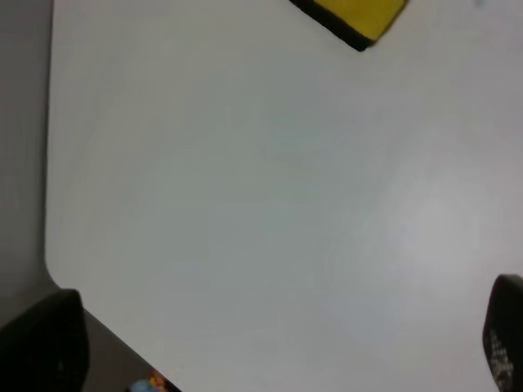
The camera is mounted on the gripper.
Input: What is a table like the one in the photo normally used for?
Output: A table is normally used for putting things on, or for working or eating at.
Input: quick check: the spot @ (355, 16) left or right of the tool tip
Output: right
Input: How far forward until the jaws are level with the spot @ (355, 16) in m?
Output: 0.253
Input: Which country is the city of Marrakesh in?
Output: Marrakesh is in Morocco.
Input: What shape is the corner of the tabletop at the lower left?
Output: The corner is rounded.
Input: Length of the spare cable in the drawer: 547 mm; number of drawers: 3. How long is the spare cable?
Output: 547 mm
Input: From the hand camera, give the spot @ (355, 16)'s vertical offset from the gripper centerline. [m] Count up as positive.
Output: +0.057
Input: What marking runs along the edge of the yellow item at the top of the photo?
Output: A black band runs along its lower edge.
